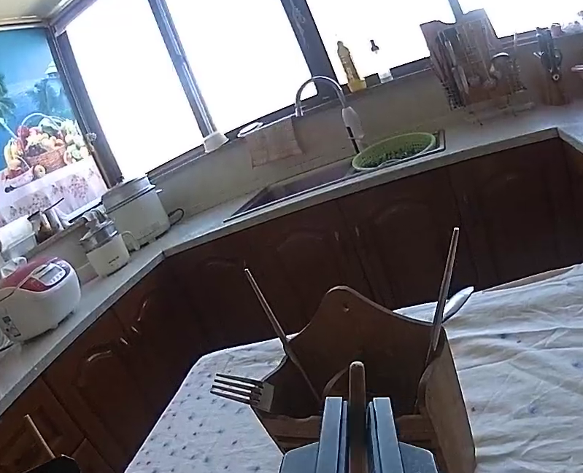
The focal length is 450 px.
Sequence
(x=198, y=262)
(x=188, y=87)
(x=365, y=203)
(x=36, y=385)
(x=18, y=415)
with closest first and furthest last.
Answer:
(x=18, y=415)
(x=36, y=385)
(x=365, y=203)
(x=198, y=262)
(x=188, y=87)

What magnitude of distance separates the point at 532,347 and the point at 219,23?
7.043ft

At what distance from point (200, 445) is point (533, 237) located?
1.172m

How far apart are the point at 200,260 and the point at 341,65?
1037 mm

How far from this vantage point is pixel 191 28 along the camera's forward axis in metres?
2.139

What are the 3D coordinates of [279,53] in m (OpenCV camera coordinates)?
(-0.080, -0.891, 2.061)

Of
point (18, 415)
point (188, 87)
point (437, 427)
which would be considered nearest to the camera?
point (437, 427)

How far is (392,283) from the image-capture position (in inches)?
58.06

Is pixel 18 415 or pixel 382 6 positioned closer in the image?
pixel 18 415

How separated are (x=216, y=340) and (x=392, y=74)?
1344 millimetres

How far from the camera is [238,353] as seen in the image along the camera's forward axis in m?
0.721

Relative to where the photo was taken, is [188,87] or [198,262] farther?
[188,87]

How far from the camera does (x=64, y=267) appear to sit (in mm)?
1376

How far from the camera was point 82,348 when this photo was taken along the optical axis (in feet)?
4.107

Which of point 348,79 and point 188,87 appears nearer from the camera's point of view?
point 348,79

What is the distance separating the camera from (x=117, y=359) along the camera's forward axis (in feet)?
4.449

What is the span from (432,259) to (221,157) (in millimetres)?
1175

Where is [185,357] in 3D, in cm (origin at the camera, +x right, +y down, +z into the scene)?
(-41.4, 45.3, 165.3)

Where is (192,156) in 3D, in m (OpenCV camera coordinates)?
(-0.515, -0.418, 2.264)

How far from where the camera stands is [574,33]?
140.9 cm

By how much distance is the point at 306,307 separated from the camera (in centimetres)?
160.8

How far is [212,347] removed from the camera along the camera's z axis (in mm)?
1814

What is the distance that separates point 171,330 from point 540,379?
4.749 ft
